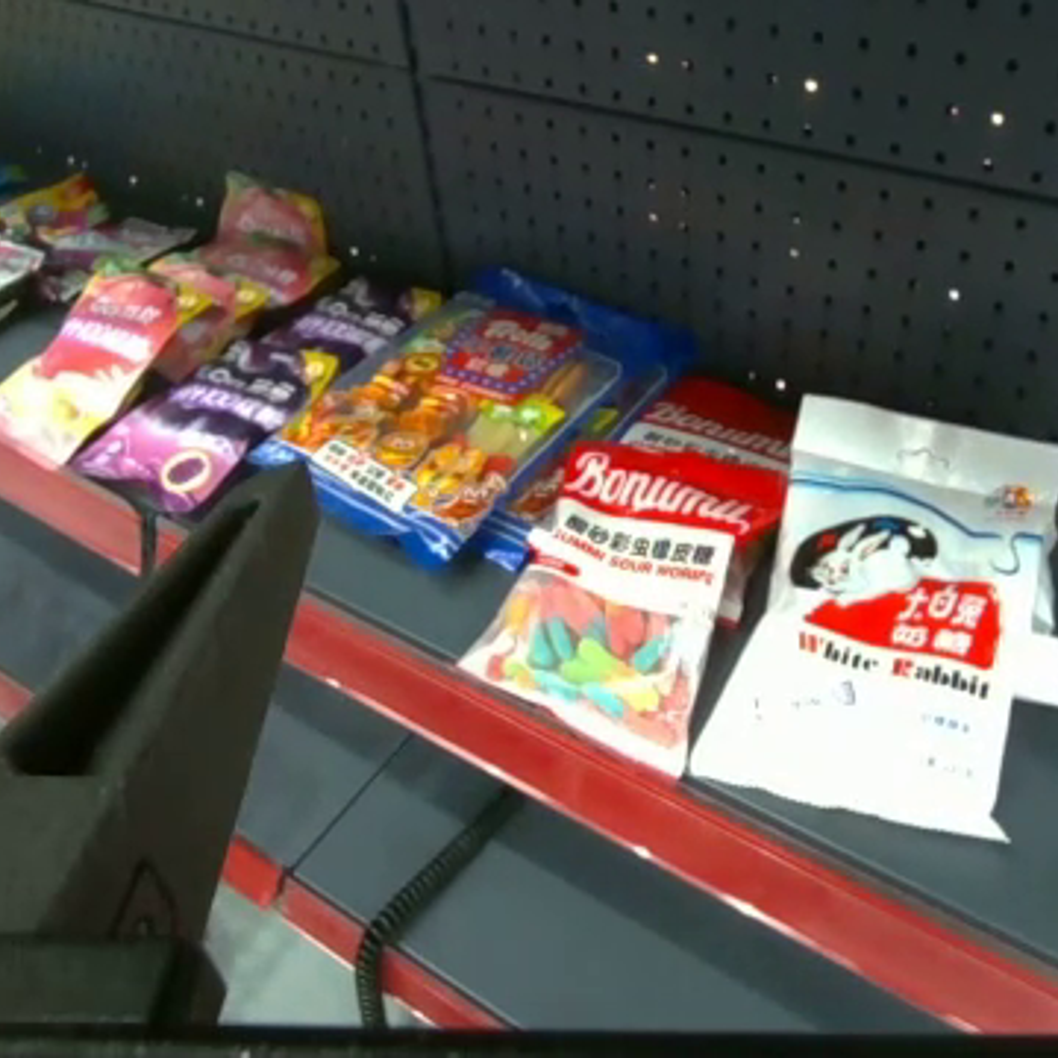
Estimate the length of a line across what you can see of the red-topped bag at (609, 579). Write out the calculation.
Real size ≈ 10.3 cm
Endpoints: (532, 550), (713, 619)
Size in pixels = √((713 - 532)² + (619 - 550)²) = 194 px
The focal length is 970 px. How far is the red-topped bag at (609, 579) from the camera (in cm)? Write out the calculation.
Distance from the camera = focal length × real size / size in pixels = 970 × 10.3 / 194 = 51.5 cm
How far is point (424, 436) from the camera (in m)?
0.586
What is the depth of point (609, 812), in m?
0.473
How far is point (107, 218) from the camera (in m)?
0.897
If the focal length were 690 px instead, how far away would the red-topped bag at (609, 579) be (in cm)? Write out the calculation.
Distance from the camera = focal length × real size / size in pixels = 690 × 10.3 / 194 = 36.6 cm
